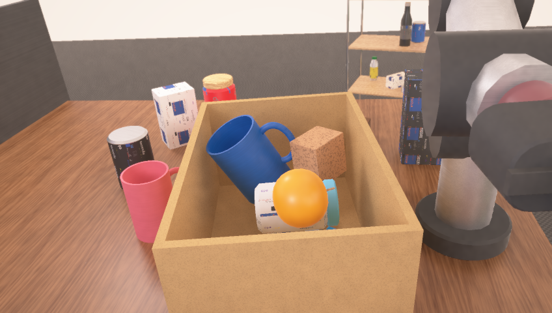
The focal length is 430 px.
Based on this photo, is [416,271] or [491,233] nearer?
[416,271]

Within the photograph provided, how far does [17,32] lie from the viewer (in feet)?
3.615

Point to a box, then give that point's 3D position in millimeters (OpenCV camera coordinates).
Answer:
(176,113), at (-220, -95, 938)

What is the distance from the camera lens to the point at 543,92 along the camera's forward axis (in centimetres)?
31.5

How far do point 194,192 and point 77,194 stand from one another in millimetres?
370

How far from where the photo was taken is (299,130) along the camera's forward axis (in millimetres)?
761

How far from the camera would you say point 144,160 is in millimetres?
796

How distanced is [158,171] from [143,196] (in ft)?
0.225

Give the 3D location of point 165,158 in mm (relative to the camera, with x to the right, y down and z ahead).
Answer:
(-241, 5, 931)

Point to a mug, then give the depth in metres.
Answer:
[147,195], 0.641 metres

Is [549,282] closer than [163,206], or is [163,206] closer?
[549,282]

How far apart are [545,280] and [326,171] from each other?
320 millimetres

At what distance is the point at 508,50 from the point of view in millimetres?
369

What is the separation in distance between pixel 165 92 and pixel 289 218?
1.811 feet

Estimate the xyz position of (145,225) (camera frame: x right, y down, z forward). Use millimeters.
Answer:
(-204, 108, 667)

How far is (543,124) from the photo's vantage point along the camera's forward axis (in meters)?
0.267

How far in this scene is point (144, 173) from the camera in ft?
2.296

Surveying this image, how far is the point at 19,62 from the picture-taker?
111.2 cm
